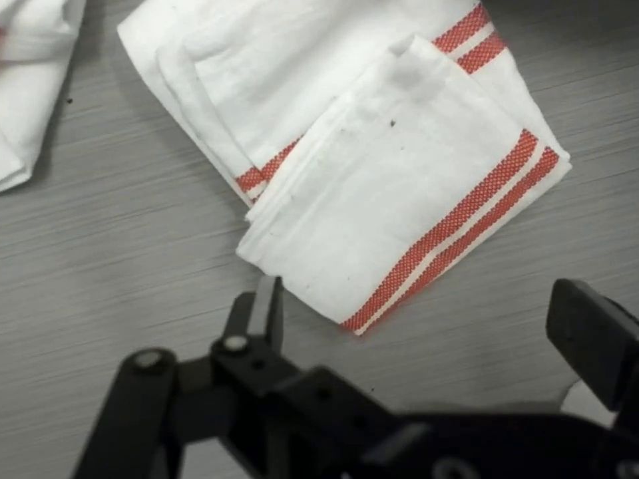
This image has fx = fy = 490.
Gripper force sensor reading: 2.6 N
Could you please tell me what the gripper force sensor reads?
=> It reads 2.6 N.
Seen from the camera, which is farther off, the point at pixel x=361, y=153 or the spot at x=564, y=346?
=> The point at pixel x=361, y=153
How much more distant from the viewpoint is the spot at x=260, y=219 than the spot at x=599, y=378? Roughly is fine.
=> Roughly 12 centimetres
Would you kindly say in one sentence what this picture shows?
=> The picture shows white cloths, one with clear red stripes, on a grey surface with a black gripper in the foreground.
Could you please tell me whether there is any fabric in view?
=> Yes, there is fabric in view.
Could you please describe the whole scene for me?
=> A folded white cloth with red stripes lies on a grey, streaked surface, and part of another white cloth shows at the upper left. The dark parts of a gripper reach in along the bottom and right of the view. A small part of a white object is also visible near the lower right.
